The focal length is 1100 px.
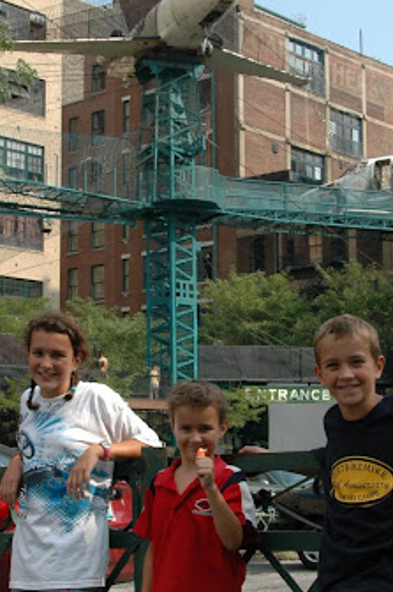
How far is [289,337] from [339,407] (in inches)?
1926

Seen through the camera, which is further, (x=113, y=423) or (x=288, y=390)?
(x=288, y=390)

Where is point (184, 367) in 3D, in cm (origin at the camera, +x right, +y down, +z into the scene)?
(-44, 256, 3931)

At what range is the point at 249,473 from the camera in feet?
13.1

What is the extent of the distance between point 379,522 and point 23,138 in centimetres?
4824

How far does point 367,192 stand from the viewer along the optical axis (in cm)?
4400

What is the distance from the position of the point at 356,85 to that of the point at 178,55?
33.6 m

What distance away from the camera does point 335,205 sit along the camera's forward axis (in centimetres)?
4296

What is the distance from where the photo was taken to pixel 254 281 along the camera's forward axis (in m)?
55.5

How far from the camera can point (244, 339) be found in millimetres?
53286

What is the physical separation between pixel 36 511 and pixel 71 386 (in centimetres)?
51

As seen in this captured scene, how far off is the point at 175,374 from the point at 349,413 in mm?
35346

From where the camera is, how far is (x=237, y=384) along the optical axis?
1560 inches

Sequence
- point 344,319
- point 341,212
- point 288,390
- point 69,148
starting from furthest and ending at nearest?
point 69,148 > point 341,212 > point 288,390 > point 344,319

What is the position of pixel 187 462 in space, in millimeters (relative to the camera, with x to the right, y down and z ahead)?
(-31, 579, 3812)

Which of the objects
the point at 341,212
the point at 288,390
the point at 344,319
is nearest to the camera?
the point at 344,319

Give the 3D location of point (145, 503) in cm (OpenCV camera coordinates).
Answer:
(-18, 75, 394)

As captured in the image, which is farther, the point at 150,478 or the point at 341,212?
the point at 341,212

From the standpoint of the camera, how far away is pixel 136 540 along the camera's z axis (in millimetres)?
4151

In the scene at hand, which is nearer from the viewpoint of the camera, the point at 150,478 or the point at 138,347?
the point at 150,478

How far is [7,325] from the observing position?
157 ft

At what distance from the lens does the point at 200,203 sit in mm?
38864

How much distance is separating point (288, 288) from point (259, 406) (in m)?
20.9
